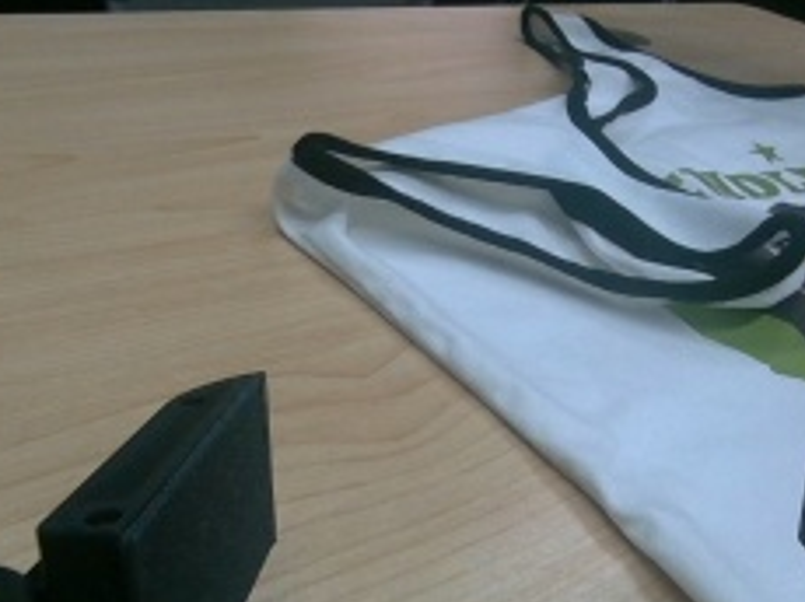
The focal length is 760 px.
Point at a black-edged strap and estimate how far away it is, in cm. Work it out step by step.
Location: (740, 267)
Endpoints: (340, 192), (796, 270)
Size in the image = sqrt((796 - 340)^2 + (270 - 192)^2) = 463 px
Physical size ≈ 14.4 cm
Distance = focal length * physical size / size in the image = 760 * 14.4 / 463 = 23.6 cm
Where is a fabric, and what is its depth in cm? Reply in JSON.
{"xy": [663, 250], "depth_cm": 25.1}
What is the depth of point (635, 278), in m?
0.237
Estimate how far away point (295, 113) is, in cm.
34.6
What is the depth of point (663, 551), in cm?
15.9
